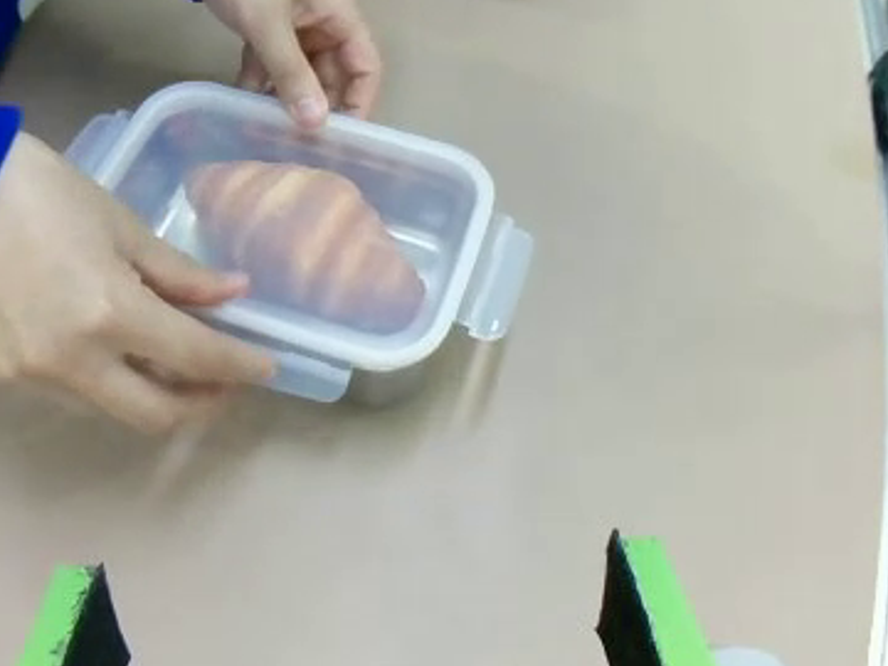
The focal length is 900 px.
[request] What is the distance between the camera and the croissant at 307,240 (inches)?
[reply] 17.0
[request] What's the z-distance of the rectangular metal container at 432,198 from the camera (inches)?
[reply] 18.4
